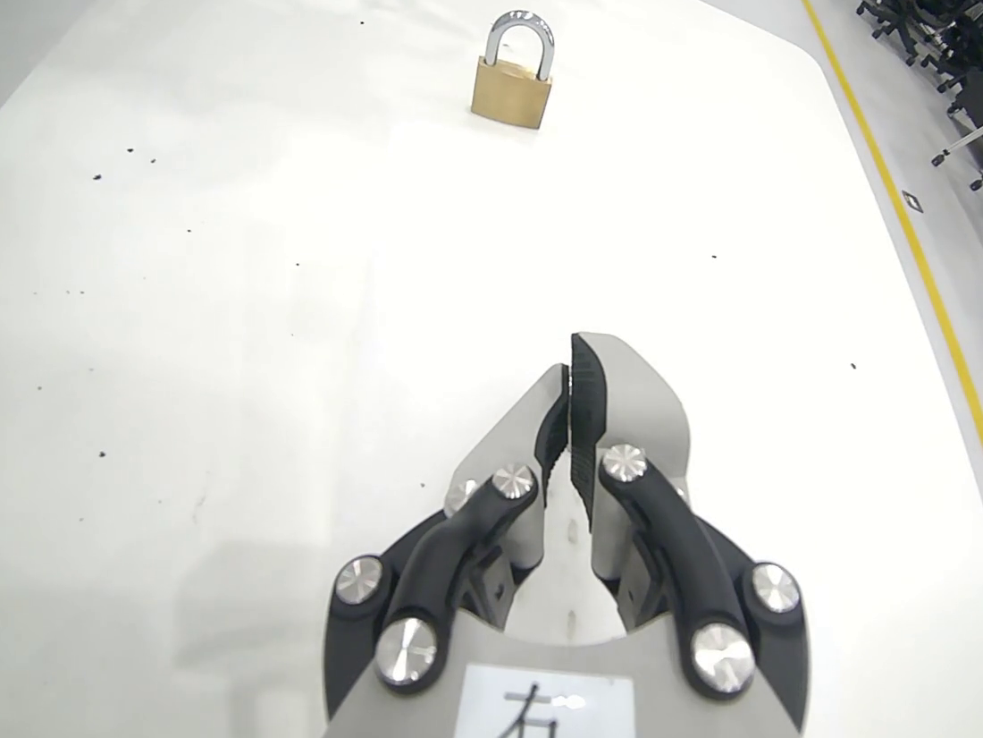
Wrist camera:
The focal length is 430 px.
Any idea how wide the squat brass padlock at (513, 81) is?
(A) 7.6 cm
(B) 1.5 cm
(C) 4.4 cm
(D) 2.6 cm
C
How far from the camera would you say the smooth white worktop at (239, 268) is?
(A) 18.5 cm
(B) 29.4 cm
(C) 74.0 cm
(D) 46.6 cm
A
